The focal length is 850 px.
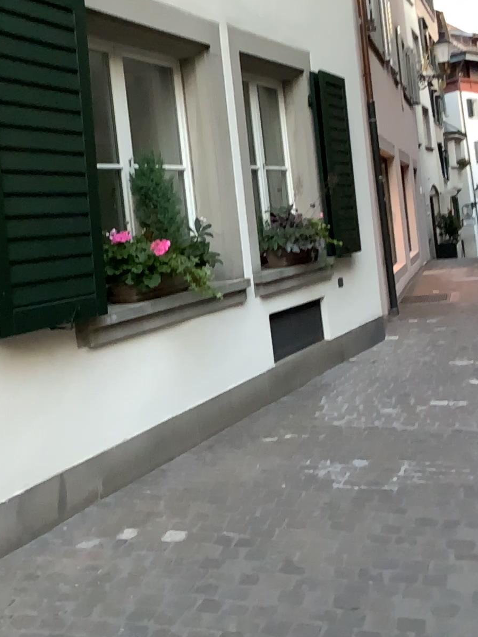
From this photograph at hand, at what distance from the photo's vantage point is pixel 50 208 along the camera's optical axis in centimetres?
358

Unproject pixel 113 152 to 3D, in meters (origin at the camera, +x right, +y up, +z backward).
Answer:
(-0.71, 0.93, -4.71)

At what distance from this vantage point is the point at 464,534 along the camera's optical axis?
10.9ft

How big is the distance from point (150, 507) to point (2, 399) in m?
0.83

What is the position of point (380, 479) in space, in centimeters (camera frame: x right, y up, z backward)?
(65, -74, -399)

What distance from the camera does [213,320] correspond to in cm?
499

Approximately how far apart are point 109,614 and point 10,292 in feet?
4.34

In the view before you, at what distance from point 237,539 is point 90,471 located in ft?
2.97

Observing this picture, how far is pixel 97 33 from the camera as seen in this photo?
14.9 feet

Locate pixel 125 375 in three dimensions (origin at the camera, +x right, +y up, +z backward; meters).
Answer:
(-0.58, -0.29, -4.32)

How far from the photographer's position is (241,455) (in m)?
4.53

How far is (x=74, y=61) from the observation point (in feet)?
12.1

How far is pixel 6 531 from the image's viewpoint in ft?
11.2

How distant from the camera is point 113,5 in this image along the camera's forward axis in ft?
14.2

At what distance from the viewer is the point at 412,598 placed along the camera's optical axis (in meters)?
2.86
